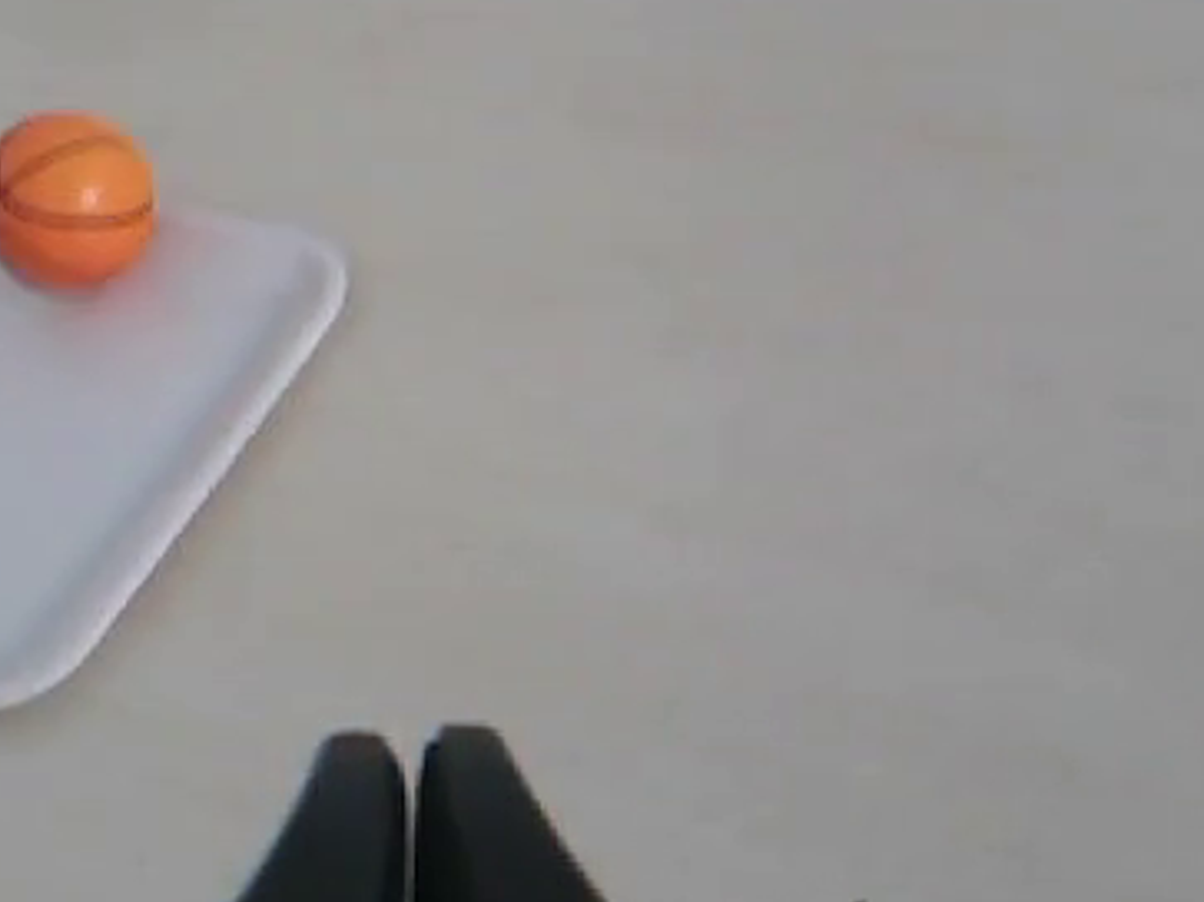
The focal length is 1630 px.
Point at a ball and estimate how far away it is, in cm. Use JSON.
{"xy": [67, 180], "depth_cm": 52.8}
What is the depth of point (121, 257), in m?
0.549
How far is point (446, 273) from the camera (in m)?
0.548
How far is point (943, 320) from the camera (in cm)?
47.8
